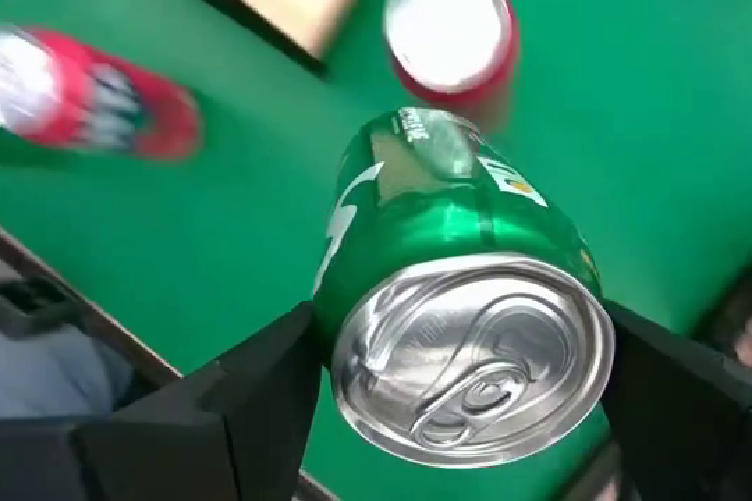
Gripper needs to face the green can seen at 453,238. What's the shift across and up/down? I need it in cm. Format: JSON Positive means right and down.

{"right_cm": -0.5, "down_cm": -2.9}

